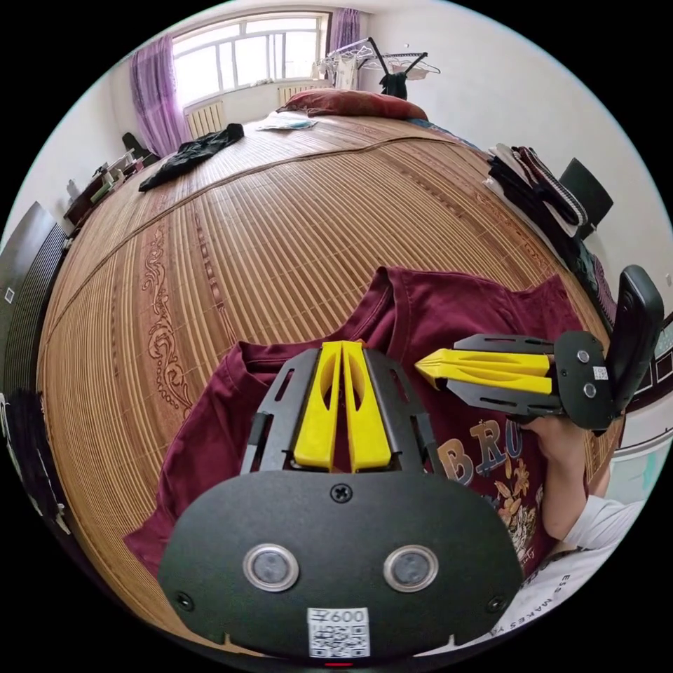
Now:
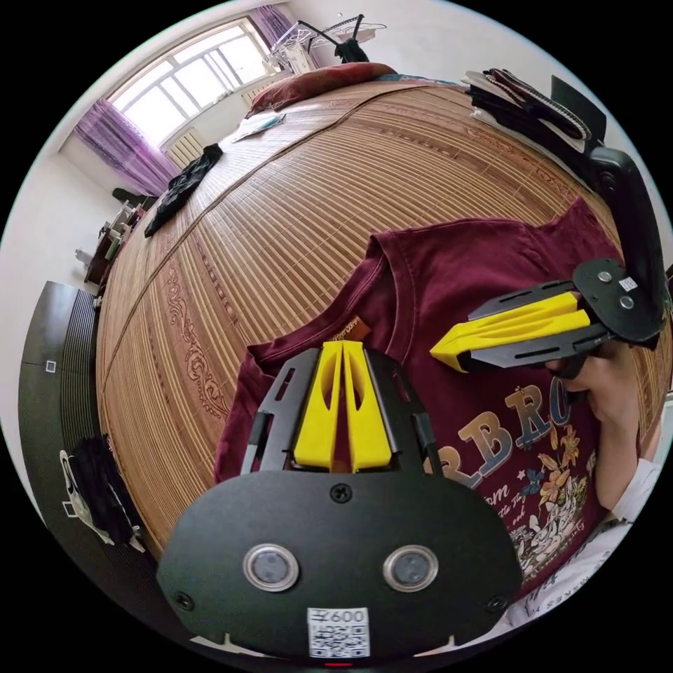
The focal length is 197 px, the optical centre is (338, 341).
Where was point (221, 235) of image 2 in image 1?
[225, 214]
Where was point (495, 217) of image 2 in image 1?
[481, 276]
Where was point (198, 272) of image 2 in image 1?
[188, 242]
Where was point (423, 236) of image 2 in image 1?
[421, 277]
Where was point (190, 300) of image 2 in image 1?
[171, 269]
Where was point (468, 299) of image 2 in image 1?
[450, 339]
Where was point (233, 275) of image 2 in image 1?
[229, 258]
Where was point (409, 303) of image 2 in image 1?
[402, 331]
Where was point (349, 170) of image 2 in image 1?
[367, 197]
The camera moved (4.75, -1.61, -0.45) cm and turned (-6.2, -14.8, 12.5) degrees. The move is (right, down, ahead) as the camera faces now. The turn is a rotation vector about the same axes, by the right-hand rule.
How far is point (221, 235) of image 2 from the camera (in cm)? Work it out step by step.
Same point in image 1: (225, 214)
Lens distortion: too large to triangulate
Estimated depth ≈ 31.7 cm
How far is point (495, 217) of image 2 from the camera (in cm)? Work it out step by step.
Same point in image 1: (481, 276)
Lens distortion: too large to triangulate
Estimated depth ≈ 19.3 cm
